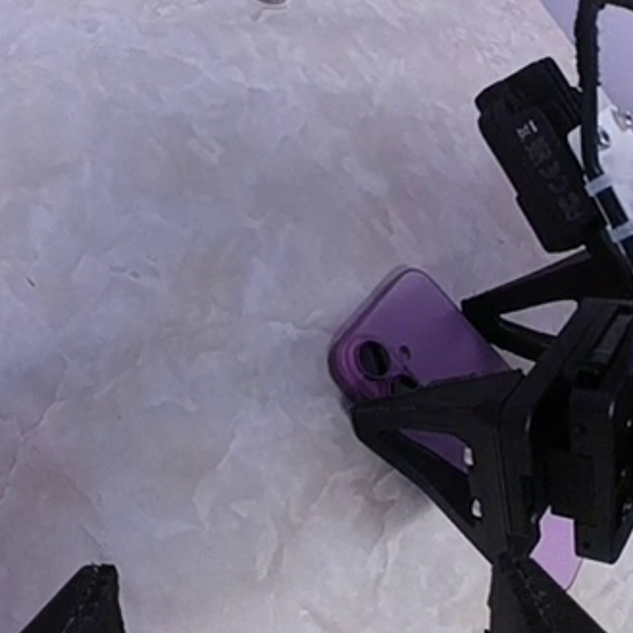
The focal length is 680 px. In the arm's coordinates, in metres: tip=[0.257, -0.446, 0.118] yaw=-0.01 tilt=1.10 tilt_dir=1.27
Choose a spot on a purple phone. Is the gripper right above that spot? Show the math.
Purple phone: at (408, 339)
Going straight down, the gripper lands at: (121, 612)
Gap right in the picture ≈ 0.102 m
Gap up in the picture ≈ 0.107 m
Picture right, in the arm's axes = (cos(yaw), sin(yaw)) = (cos(-0.01), sin(-0.01)) = (1.000, -0.010)
Picture up, in the arm's axes = (-sin(yaw), cos(yaw)) = (0.010, 1.000)
Move = gap right · picture right + gap up · picture up = 0.102 · (1.000, -0.010) + 0.107 · (0.010, 1.000) = (0.103, 0.106) m
Target = tip + move = (0.257, -0.446) + (0.103, 0.106) = (0.360, -0.340) m
Distance to move = √(0.103² + 0.106²) = 0.148 m
Lined up (within 0.02 m)? 0.148 ≥ 0.02, so no
